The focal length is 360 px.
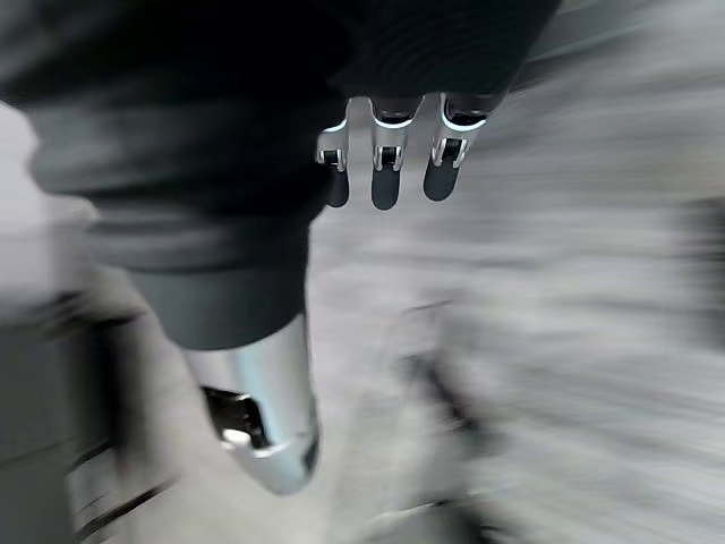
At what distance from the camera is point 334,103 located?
7.0 cm

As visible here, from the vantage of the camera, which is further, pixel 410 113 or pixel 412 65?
pixel 410 113

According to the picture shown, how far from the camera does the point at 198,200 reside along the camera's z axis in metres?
0.083

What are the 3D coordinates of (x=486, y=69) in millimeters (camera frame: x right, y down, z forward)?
(29, -45, 73)

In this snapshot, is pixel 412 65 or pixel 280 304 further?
pixel 280 304

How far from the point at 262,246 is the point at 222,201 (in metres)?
0.016

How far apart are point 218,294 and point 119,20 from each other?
0.061 metres

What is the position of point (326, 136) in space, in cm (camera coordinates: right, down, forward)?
(-0.8, -6.3, 14.8)

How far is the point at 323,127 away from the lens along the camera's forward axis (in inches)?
2.80

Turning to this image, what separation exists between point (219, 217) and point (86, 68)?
36mm

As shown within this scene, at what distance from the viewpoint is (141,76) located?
0.217ft

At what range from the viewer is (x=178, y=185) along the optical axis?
0.079 meters

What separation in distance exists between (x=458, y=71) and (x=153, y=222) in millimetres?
76

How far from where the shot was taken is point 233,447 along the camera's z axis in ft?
0.432

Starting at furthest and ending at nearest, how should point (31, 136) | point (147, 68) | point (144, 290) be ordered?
point (31, 136)
point (144, 290)
point (147, 68)

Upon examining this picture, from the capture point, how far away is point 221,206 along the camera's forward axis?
0.086 metres

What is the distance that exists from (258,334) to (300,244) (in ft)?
0.104

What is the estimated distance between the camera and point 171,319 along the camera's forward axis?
105 mm

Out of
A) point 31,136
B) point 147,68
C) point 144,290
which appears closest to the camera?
point 147,68

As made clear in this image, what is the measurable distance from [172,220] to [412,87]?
0.206ft

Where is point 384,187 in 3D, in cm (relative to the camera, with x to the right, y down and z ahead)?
(2.0, -5.2, 18.5)

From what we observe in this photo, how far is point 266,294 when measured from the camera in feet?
0.346

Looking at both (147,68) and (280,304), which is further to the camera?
(280,304)
